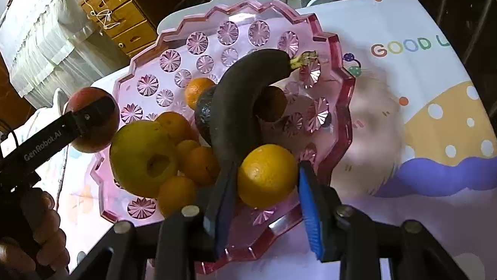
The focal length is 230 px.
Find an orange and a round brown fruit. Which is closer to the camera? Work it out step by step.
Orange: at (268, 175), depth: about 11.2 cm
Round brown fruit: at (272, 103), depth: about 20.7 cm
Depths: 11.2 < 20.7
Closer to the camera: orange
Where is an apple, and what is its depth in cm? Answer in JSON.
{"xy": [99, 138], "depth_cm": 17.5}
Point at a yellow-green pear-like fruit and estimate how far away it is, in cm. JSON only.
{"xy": [143, 162], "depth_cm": 16.9}
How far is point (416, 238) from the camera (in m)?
0.054
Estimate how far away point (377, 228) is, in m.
0.067
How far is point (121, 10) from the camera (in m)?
1.012
